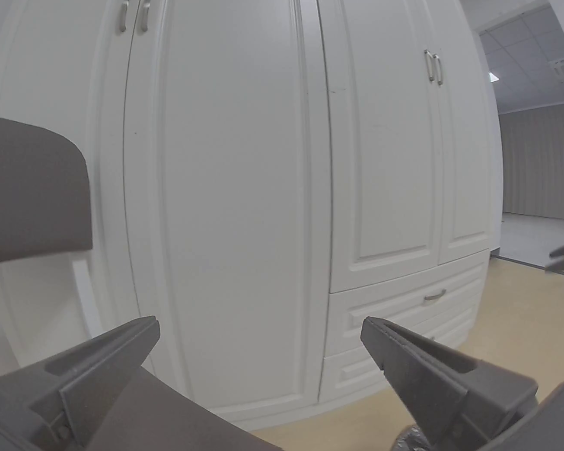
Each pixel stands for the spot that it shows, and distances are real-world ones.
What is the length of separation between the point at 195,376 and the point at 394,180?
25.61 inches

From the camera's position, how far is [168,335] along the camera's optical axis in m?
0.396

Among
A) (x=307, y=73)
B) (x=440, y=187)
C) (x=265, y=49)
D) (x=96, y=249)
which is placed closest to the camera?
(x=96, y=249)

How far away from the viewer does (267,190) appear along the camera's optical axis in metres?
0.415

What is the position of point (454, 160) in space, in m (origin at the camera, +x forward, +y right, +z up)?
(0.590, 0.542, 0.194)

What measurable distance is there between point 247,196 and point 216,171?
0.072m

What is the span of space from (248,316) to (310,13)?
2.254 feet

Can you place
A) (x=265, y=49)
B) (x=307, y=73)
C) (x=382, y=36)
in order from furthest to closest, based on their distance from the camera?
(x=382, y=36) → (x=307, y=73) → (x=265, y=49)

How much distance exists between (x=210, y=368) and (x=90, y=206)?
41.1cm

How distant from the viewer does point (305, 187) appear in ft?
1.439

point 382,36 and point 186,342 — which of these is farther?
point 382,36

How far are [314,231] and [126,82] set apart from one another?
1.531 ft

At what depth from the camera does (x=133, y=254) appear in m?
0.353

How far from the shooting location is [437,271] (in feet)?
2.037

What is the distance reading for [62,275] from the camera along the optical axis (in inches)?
11.96

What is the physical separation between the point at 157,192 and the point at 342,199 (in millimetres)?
365

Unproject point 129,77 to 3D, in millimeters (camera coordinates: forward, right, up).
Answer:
(298, -273, 267)

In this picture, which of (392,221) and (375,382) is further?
(375,382)

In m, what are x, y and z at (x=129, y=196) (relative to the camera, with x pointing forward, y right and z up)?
(0.336, -0.264, 0.048)

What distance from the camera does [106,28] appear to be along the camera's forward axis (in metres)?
0.257

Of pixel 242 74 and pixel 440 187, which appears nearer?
pixel 242 74

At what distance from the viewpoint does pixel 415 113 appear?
0.513 metres

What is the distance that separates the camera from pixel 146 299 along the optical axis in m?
0.372
